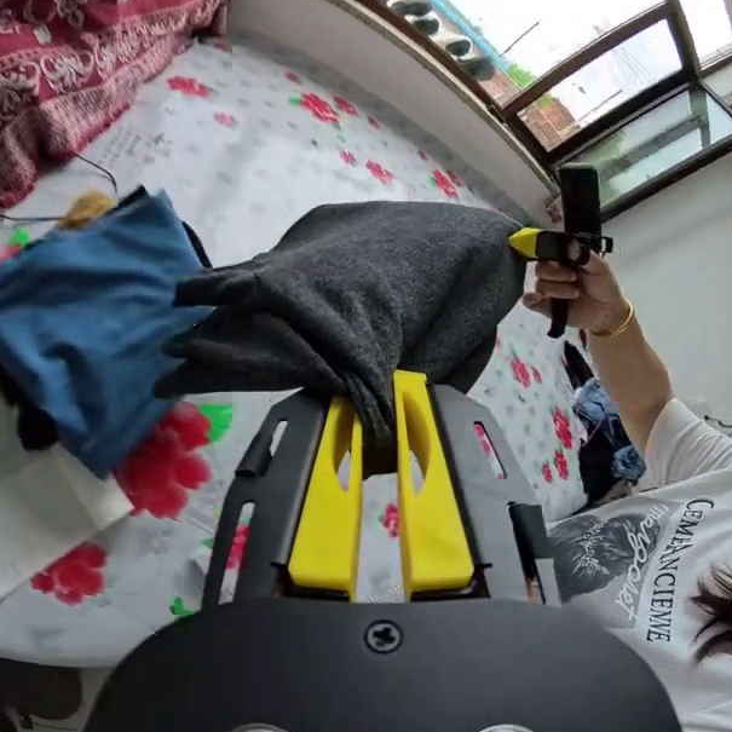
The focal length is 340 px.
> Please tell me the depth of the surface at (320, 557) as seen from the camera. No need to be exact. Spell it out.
Sixty-four millimetres.
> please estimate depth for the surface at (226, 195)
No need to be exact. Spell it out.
Six hundred thirty-six millimetres.
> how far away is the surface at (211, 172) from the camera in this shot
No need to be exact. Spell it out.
Six hundred thirty-four millimetres.
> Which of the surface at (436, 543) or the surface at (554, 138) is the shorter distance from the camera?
The surface at (436, 543).
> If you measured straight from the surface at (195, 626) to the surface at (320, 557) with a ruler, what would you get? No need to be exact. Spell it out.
Twenty-nine millimetres.
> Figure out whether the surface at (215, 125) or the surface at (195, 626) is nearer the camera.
The surface at (195, 626).
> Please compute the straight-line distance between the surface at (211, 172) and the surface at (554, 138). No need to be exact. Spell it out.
One thousand nine hundred thirty-nine millimetres.
